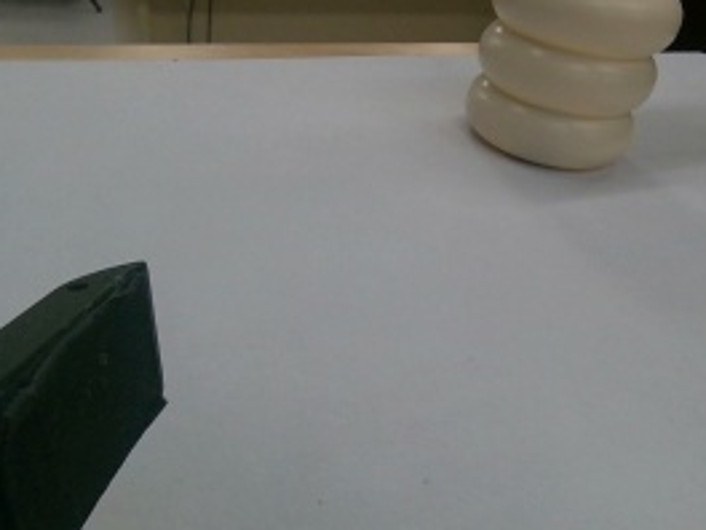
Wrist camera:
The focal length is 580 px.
Let me know how far beyond pixel column 434, row 319 pixel column 121, row 25 sits along the viewing direction. Use meters.
Answer: 1.58
Quick one: depth of pixel column 426, row 464? Use meters.
Answer: 0.16
Depth to pixel column 300, row 1, please. Use meters.
Answer: 1.53
4 m — is pixel column 413, row 6 closer than that to the camera?
Answer: yes
Estimate how far from the lens pixel column 266, row 17 is. Use meters.
Answer: 1.53
Need depth of pixel column 300, row 394 from the camera. Use meters.
Answer: 0.18
